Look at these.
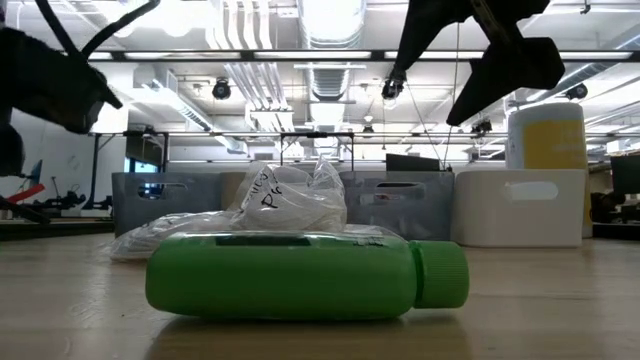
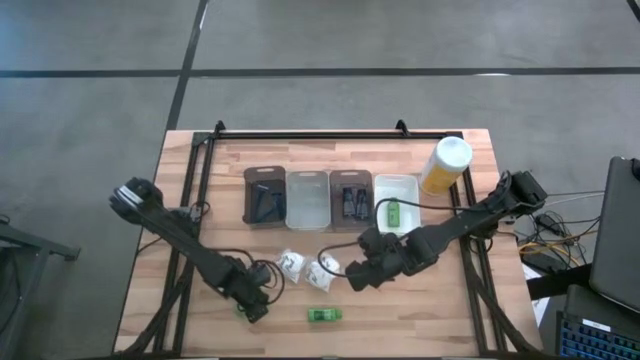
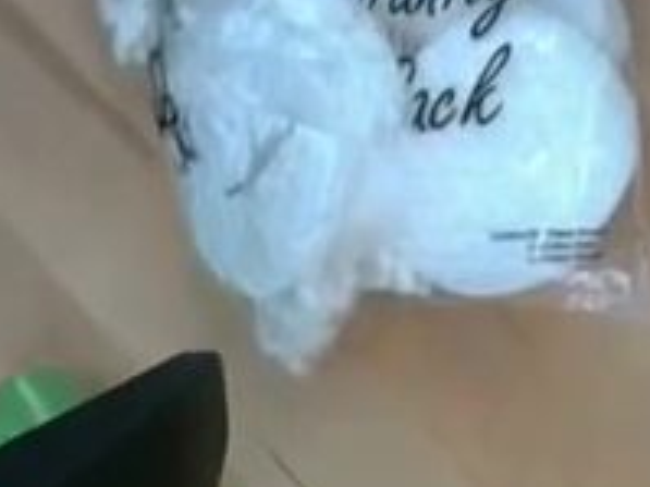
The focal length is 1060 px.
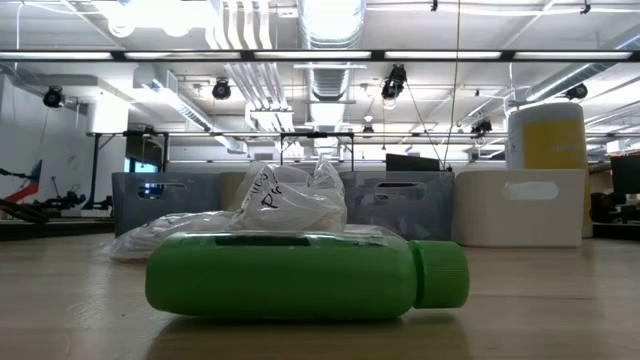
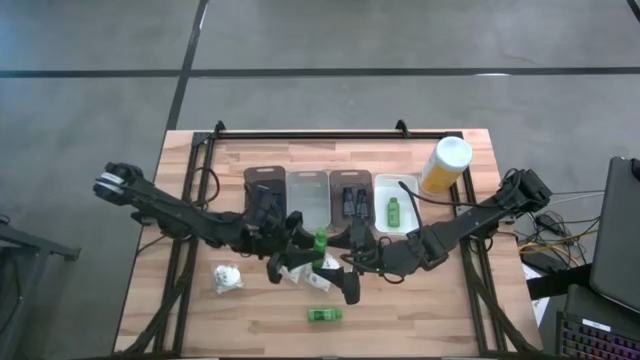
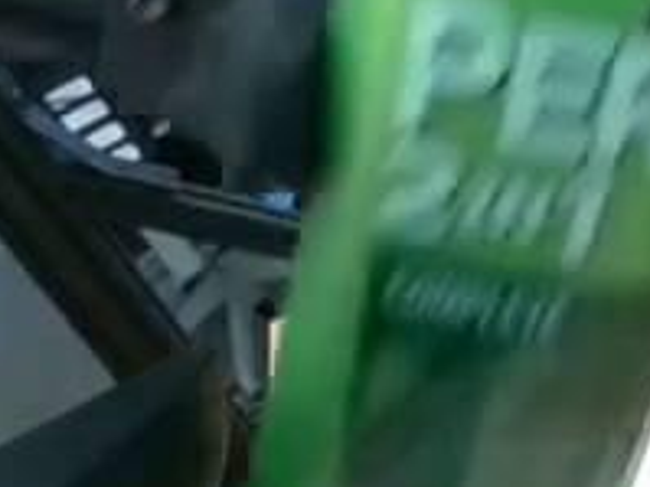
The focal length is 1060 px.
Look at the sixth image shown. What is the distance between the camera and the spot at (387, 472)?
0.098 m
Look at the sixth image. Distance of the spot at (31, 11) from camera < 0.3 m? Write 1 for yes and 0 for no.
1
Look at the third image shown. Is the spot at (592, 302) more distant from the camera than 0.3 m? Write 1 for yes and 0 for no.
0
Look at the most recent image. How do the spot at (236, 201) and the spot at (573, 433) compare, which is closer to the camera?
the spot at (573, 433)
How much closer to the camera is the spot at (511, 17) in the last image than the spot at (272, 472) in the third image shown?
0.194 m
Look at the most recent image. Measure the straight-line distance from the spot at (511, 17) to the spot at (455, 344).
0.029 m
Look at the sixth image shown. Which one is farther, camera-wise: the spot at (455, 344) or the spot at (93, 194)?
the spot at (93, 194)
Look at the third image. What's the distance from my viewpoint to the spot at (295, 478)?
0.266 m
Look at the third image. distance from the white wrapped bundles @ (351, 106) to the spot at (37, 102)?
0.140 m
